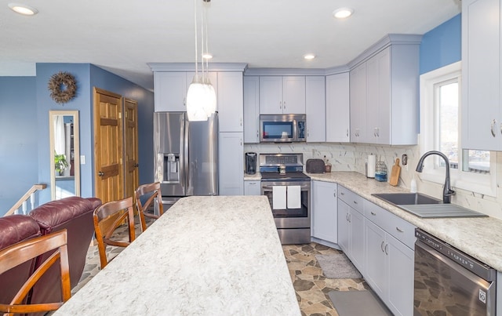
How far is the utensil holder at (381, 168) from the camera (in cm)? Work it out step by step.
Edges: (380, 158), (379, 182)
Real span: about 29.3 cm
Apparent span = sqrt((380 - 379)^2 + (182 - 158)^2) = 24 px
Focal length: about 290 px
Depth = focal length * real span / apparent span = 290 * 29.3 / 24 = 354.0 cm
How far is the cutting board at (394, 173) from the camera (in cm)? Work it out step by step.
Edges: (398, 158), (392, 186)
Real span: about 32.0 cm
Apparent span = sqrt((398 - 392)^2 + (186 - 158)^2) = 29 px
Depth = focal length * real span / apparent span = 290 * 32.0 / 29 = 320.0 cm
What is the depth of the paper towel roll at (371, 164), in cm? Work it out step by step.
Edges: (371, 154), (370, 178)
Real span: about 31.5 cm
Apparent span = sqrt((371 - 370)^2 + (178 - 154)^2) = 24 px
Depth = focal length * real span / apparent span = 290 * 31.5 / 24 = 380.6 cm
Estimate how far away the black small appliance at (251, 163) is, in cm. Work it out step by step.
Edges: (250, 152), (250, 174)
Real span: about 34.0 cm
Apparent span = 174 - 152 = 22 px
Depth = focal length * real span / apparent span = 290 * 34.0 / 22 = 448.2 cm
